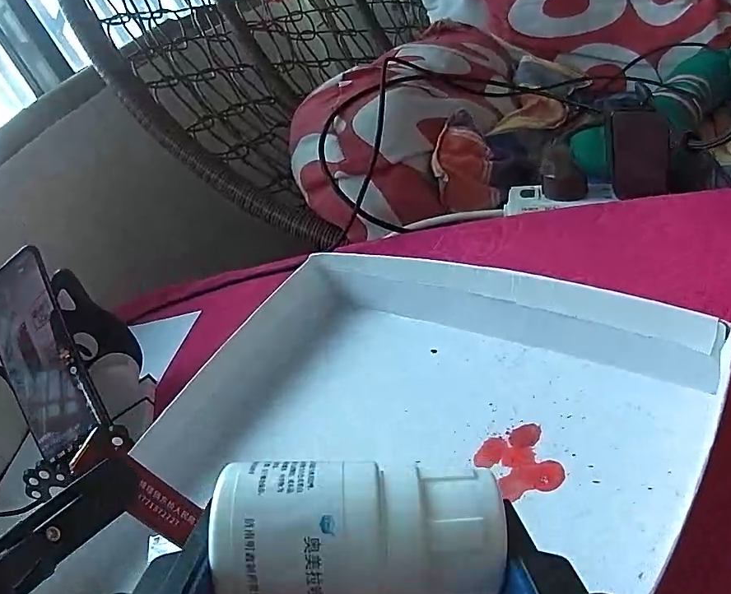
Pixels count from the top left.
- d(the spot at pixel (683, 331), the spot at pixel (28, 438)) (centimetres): 56
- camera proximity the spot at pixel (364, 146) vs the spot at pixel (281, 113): spot at pixel (364, 146)
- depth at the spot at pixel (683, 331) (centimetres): 17
